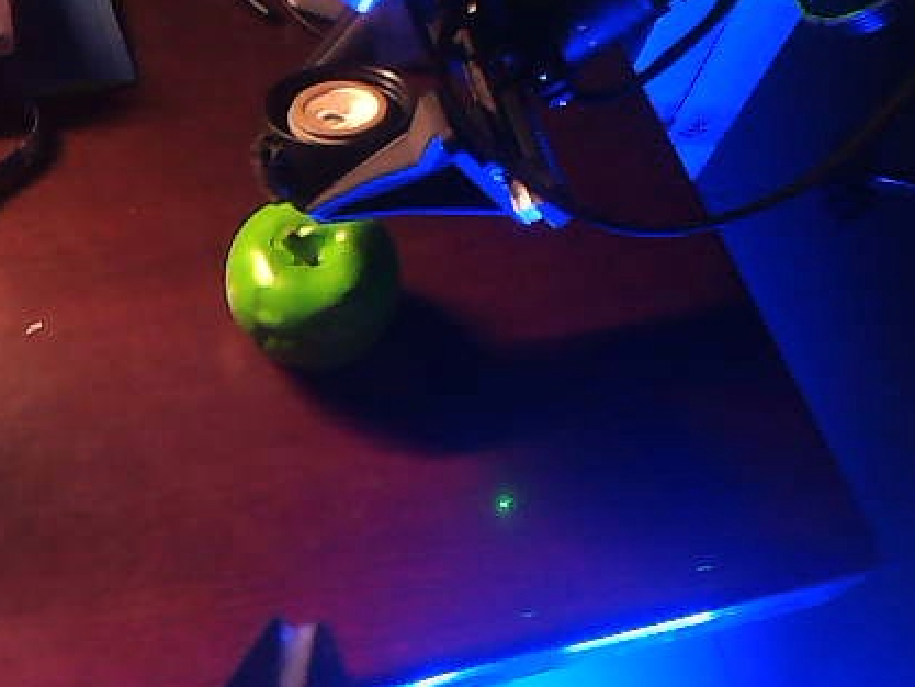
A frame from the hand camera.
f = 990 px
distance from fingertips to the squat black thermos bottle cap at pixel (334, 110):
31.5cm.
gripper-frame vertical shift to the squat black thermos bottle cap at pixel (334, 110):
6.8cm down.
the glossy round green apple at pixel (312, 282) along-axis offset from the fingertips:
31.1cm.
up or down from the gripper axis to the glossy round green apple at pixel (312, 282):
Down.
